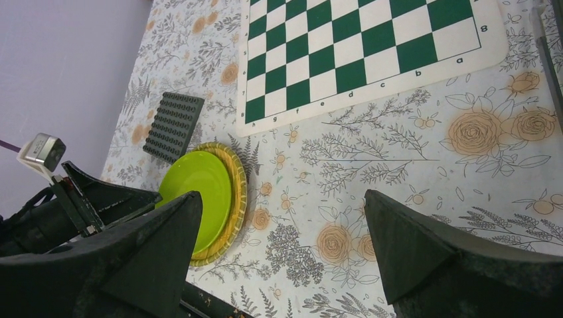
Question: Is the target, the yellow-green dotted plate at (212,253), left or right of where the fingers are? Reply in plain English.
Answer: For the yellow-green dotted plate at (212,253), it's left.

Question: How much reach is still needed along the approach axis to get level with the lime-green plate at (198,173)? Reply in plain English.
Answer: About 18.6 cm.

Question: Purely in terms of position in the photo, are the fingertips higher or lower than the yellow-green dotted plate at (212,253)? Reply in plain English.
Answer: In the photo, the fingertips appear higher than the yellow-green dotted plate at (212,253).

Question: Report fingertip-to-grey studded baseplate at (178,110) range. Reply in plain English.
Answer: The fingertips are 43.9 cm from the grey studded baseplate at (178,110).

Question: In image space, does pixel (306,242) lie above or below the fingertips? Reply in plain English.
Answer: Pixel (306,242) appears below the fingertips in the photo.

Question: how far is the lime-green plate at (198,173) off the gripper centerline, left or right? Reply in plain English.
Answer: 13.1 cm left, more or less.

